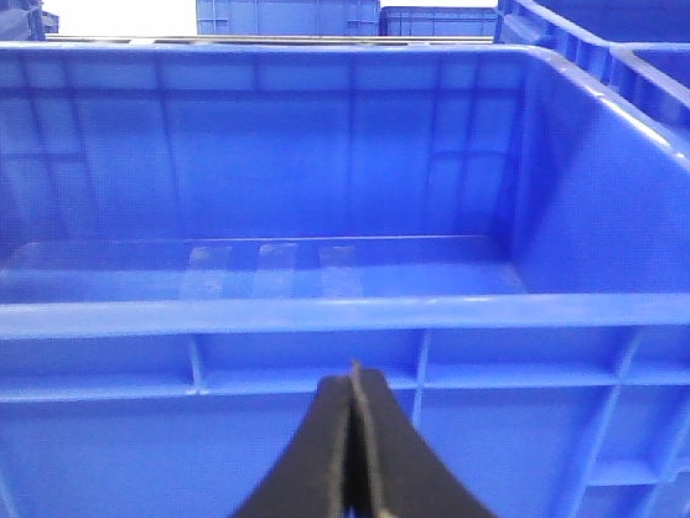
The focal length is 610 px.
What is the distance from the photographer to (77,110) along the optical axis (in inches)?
17.57

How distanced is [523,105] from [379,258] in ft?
0.525

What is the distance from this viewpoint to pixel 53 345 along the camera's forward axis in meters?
0.178

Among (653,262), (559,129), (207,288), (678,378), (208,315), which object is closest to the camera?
(208,315)

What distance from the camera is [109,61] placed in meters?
0.429

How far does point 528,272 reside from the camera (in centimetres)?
46.0

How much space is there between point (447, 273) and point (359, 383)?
1.266ft

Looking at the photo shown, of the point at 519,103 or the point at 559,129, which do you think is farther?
the point at 519,103

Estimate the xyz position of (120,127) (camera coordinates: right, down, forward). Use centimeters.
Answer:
(-16.7, -9.8, 45.4)

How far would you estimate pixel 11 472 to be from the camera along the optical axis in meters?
0.204

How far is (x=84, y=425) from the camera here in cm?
19.7

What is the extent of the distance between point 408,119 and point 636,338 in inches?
12.28

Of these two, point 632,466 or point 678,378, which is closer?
point 678,378

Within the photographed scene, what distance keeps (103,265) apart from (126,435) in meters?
0.306

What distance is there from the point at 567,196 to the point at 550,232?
1.36 inches

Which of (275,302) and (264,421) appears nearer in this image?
(275,302)

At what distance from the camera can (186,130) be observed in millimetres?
459

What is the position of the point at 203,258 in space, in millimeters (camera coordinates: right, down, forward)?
(-114, -1, 491)

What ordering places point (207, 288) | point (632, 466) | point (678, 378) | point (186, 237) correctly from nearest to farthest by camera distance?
point (678, 378) → point (632, 466) → point (207, 288) → point (186, 237)

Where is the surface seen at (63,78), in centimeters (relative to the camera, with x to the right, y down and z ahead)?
(-20.0, -12.8, 43.4)

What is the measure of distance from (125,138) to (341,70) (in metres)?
0.170

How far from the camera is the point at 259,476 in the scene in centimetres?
21.7

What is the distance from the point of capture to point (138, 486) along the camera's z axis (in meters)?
0.216
